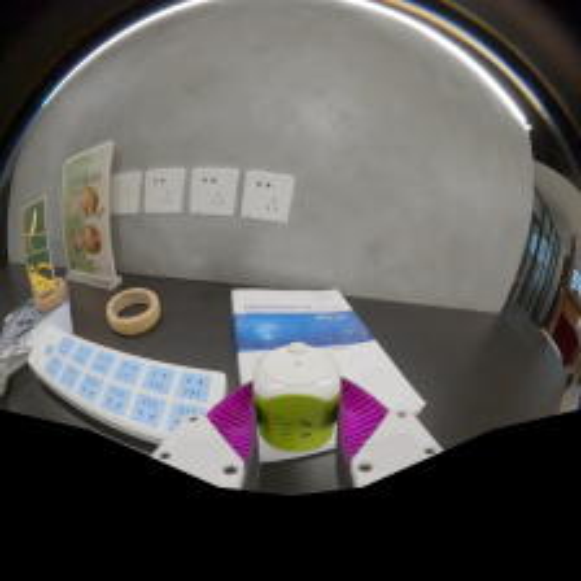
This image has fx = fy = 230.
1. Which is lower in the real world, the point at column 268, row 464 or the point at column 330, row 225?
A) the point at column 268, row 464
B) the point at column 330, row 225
A) the point at column 268, row 464
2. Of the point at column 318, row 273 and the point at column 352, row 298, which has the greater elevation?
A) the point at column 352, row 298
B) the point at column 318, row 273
B) the point at column 318, row 273
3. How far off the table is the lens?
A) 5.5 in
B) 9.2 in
B) 9.2 in
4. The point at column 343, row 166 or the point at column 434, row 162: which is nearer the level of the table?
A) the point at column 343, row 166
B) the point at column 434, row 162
A) the point at column 343, row 166
